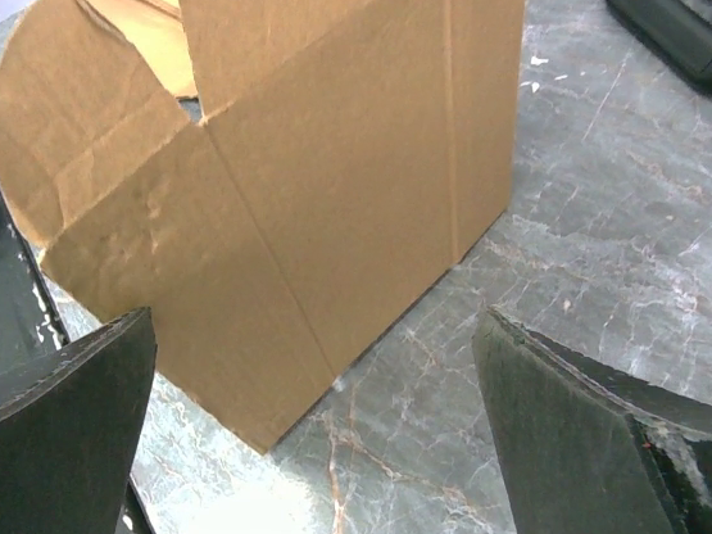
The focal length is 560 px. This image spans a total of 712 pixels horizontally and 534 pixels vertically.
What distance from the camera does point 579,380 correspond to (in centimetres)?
9.5

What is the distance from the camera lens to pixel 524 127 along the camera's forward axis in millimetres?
346

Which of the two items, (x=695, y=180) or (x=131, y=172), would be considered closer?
(x=131, y=172)

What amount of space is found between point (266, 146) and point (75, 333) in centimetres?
24.1

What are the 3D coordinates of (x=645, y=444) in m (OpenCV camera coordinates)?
(0.037, 0.023, 0.074)

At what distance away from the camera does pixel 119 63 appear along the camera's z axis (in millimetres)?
126

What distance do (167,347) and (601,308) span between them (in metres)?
0.207

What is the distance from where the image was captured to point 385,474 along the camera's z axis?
0.256 meters

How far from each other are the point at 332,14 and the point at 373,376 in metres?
0.181

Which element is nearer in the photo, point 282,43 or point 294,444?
point 282,43

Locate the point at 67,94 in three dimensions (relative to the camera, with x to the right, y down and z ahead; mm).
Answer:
(-67, -40, 123)

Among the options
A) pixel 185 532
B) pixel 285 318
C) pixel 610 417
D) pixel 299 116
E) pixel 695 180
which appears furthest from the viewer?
pixel 695 180

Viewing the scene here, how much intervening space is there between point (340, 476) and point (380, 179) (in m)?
0.141

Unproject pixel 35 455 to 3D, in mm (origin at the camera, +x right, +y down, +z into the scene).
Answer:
(-50, 29, 83)

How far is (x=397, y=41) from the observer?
0.171 meters

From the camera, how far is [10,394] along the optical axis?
8.4 centimetres

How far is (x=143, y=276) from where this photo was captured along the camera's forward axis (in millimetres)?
150

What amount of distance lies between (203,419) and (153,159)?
188 millimetres

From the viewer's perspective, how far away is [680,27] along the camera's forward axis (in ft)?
1.098

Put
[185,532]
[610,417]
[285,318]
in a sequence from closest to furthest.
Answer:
[610,417]
[285,318]
[185,532]

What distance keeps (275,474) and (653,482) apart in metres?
0.220

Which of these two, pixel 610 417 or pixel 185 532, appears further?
pixel 185 532

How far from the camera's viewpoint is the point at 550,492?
103 millimetres
